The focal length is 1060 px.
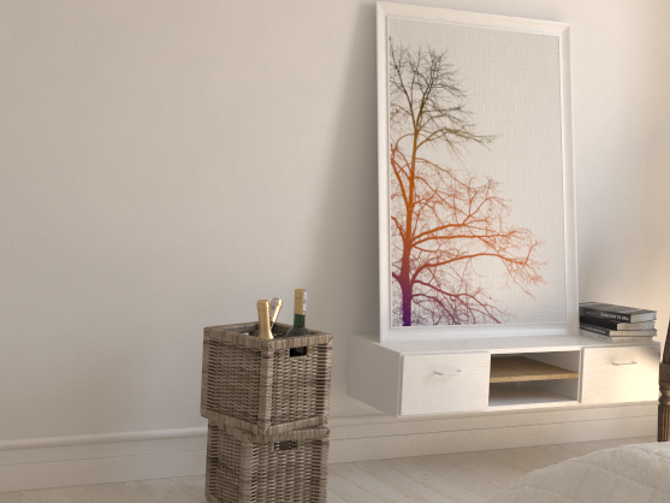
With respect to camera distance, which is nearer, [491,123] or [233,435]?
[233,435]

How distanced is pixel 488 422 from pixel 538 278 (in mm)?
574

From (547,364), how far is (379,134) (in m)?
1.07

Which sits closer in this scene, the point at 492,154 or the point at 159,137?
the point at 159,137

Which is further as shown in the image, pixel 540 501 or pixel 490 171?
pixel 490 171

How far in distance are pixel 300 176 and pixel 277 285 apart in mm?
378

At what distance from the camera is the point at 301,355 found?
3.15 m

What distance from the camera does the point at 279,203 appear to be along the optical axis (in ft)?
11.7

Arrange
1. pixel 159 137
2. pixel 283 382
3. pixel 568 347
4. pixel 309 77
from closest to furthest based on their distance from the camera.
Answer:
pixel 283 382
pixel 159 137
pixel 309 77
pixel 568 347

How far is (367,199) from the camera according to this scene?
374 cm

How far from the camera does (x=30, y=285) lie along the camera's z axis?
3188mm

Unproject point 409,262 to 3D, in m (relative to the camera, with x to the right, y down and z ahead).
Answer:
(0.25, 0.04, 3.70)

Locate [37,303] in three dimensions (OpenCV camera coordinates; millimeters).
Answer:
(-910, 162, 3206)

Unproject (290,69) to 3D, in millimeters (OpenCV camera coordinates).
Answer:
(-149, -613, 3542)

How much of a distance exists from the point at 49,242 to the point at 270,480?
97cm

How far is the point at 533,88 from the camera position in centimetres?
397

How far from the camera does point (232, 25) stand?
342 cm

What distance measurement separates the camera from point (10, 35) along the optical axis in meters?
3.07

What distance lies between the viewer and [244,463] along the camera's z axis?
3.04 meters

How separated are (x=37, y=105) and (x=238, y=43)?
27.6 inches

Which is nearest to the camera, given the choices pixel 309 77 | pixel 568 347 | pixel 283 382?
pixel 283 382

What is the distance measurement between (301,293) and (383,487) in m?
0.78

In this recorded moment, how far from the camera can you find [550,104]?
4.01 metres
